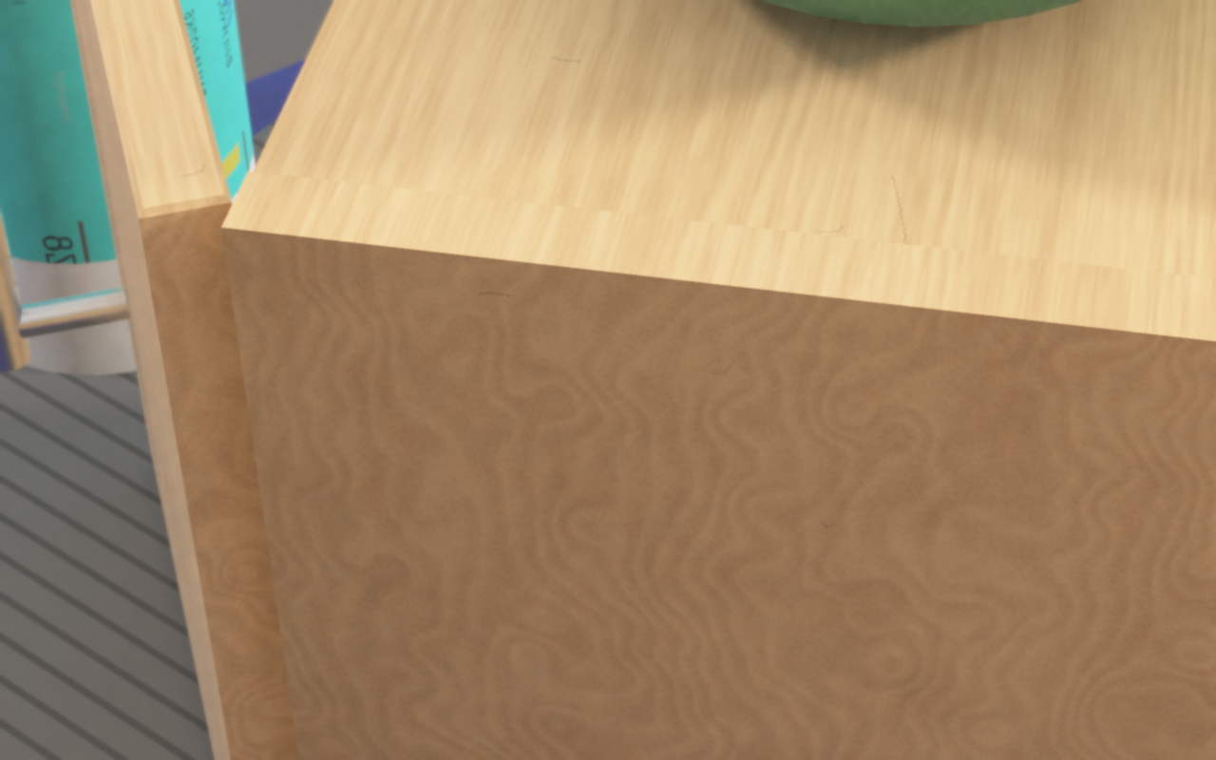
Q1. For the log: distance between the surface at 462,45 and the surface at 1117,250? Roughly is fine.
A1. around 11 centimetres

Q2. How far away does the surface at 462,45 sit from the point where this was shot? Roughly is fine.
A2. around 47 centimetres

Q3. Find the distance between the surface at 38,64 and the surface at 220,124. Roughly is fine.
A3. around 6 centimetres

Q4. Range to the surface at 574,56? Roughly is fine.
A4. around 46 centimetres

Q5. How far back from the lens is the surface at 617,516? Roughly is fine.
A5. around 46 centimetres

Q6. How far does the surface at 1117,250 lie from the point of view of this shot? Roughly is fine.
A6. around 42 centimetres

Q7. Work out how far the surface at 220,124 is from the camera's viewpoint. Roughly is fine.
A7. around 78 centimetres

